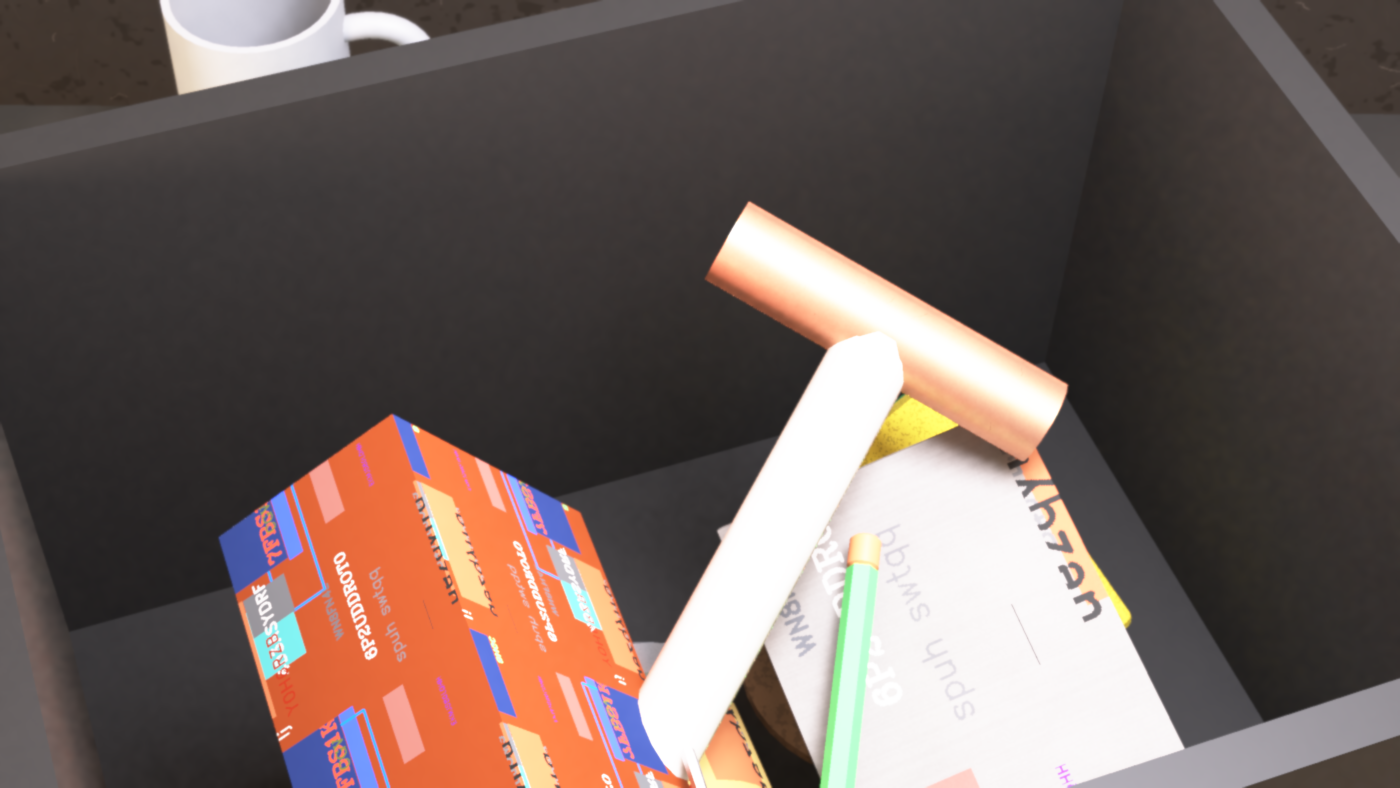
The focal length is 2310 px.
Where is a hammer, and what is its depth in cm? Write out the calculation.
Pixel: (821, 451)
Opposite edges: (652, 743), (910, 295)
Size in the image = √((910 − 652)² + (743 − 295)²) = 517 px
Physical size ≈ 15.3 cm
Distance from the camera = focal length × physical size / size in the image = 2310 × 15.3 / 517 = 68.4 cm
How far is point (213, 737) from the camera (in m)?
0.772
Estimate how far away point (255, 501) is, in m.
0.781
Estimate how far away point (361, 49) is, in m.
1.173
